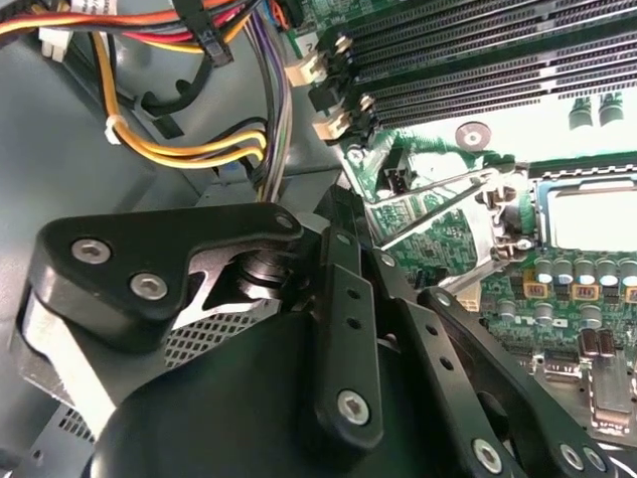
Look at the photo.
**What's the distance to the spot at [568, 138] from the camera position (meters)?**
0.126 m

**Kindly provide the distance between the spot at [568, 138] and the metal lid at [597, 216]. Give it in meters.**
0.030 m

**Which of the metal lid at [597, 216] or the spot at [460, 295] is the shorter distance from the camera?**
the metal lid at [597, 216]

